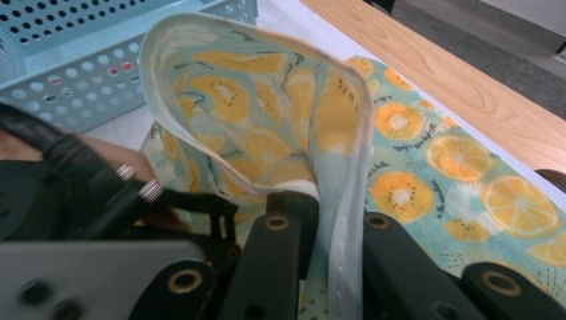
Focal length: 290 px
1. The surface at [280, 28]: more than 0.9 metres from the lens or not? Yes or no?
no
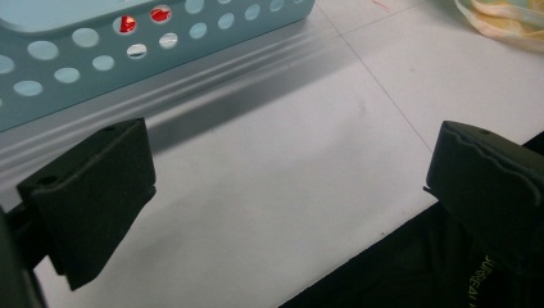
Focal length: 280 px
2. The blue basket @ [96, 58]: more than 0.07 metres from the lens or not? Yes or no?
yes
